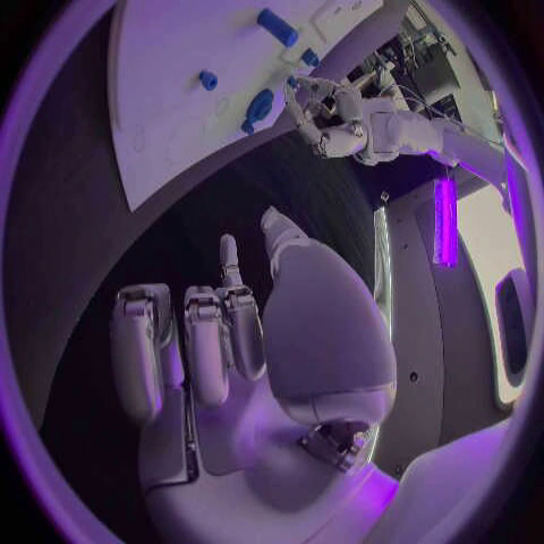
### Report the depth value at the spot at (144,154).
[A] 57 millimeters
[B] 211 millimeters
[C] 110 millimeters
[C]

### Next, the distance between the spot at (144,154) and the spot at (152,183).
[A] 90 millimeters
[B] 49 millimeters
[B]

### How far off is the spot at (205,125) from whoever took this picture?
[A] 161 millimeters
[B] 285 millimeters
[A]

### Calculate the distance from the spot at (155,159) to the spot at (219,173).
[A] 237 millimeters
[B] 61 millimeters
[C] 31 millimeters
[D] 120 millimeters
[A]

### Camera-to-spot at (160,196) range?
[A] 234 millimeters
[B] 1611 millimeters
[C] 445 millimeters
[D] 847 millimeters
[A]

